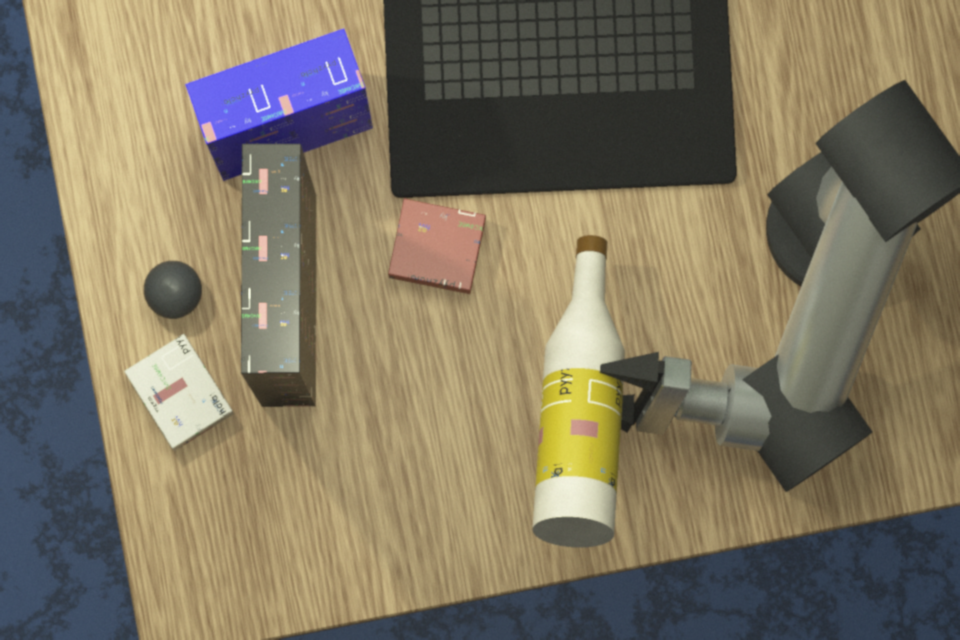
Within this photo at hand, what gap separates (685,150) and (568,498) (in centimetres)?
40.5

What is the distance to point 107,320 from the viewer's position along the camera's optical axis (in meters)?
3.44

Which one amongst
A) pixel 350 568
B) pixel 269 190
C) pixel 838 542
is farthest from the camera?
pixel 838 542

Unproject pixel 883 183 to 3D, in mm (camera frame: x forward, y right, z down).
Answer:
(3156, 361, -122)

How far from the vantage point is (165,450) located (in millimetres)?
3421

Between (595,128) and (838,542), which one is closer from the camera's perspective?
(595,128)

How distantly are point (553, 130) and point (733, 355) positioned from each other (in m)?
0.28

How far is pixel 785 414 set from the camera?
3312 mm

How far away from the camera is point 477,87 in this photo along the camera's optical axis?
11.329ft

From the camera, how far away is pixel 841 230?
10.547 feet

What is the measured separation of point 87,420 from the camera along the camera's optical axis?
13.671 feet

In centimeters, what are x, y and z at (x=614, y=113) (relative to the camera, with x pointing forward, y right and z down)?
(345.0, 13.1, -20.2)

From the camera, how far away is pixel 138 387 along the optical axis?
3.40 meters

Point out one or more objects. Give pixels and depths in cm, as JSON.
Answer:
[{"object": "box", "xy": [437, 246], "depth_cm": 341.6}]

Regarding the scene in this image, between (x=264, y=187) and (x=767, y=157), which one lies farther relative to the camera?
(x=767, y=157)

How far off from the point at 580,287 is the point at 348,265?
0.24m

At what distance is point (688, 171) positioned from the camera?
344.2cm

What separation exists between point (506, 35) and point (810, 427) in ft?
1.63
